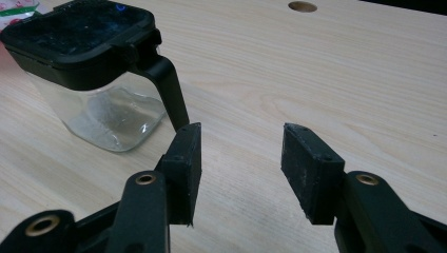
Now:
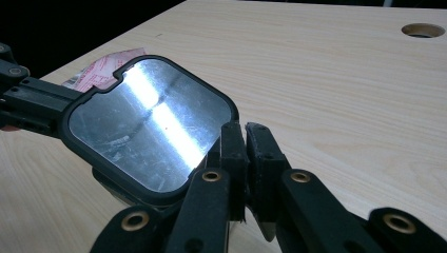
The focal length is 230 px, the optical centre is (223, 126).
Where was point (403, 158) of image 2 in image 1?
[257, 92]
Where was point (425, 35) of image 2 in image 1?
[304, 11]
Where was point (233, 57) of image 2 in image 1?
hidden
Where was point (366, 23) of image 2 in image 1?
out of view
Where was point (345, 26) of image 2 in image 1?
out of view
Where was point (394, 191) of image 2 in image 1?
[243, 113]
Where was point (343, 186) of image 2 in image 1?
[205, 111]
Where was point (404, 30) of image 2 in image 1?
[291, 5]
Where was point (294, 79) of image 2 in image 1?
[189, 34]
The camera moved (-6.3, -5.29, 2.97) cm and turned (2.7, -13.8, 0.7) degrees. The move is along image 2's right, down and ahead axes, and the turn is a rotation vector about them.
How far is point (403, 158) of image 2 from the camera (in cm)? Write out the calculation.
Match in image 1: (257, 92)
Lens distortion: small
With the camera's turn undone = (257, 92) rotated by (-2.7, 13.8, -0.7) degrees = (316, 100)
Disparity in x = 316 - 403 = -87 px
Pixels from centre = 316 - 223 = 93 px
Depth = (focal length · move right - pixels from centre · move ahead) / disparity = (230 · (-6.3) - 93 · 2.97) / (-87) = (-1449 - 276.21) / (-87) = -1725.21 / (-87) = 19.8 cm
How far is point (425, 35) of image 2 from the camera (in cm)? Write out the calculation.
Match in image 1: (304, 11)
Lens distortion: small
With the camera's turn undone = (304, 11) rotated by (-2.7, 13.8, -0.7) degrees = (369, 10)
Disparity in x = 369 - 425 = -56 px
Pixels from centre = 369 - 223 = 146 px
Depth = (focal length · move right - pixels from centre · move ahead) / disparity = (230 · (-6.3) - 146 · 2.97) / (-56) = (-1449 - 433.62) / (-56) = -1882.62 / (-56) = 33.6 cm
